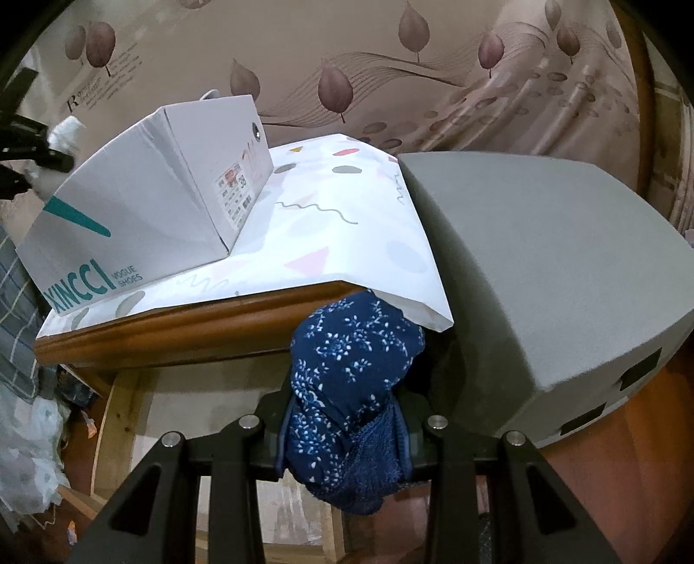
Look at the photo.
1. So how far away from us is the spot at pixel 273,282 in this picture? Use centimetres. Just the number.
13.7
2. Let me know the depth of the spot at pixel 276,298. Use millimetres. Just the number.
137
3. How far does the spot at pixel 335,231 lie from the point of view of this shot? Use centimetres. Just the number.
16.4
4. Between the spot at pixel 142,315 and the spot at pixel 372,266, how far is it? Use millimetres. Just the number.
156
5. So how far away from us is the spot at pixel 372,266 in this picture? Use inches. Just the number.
5.8
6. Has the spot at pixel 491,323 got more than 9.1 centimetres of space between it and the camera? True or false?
True.
